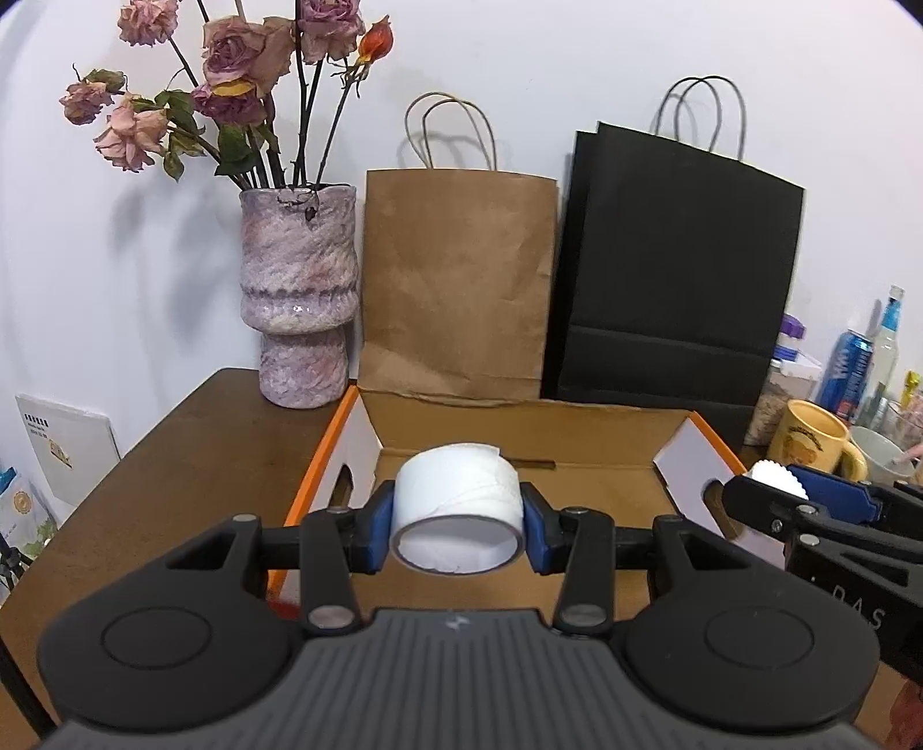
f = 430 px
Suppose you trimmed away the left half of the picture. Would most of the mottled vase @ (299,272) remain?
No
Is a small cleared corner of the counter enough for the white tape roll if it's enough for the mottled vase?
Yes
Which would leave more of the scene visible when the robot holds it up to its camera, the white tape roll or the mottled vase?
The white tape roll
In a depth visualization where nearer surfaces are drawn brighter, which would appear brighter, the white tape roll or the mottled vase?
The white tape roll
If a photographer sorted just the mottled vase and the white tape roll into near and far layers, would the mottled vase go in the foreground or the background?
The background
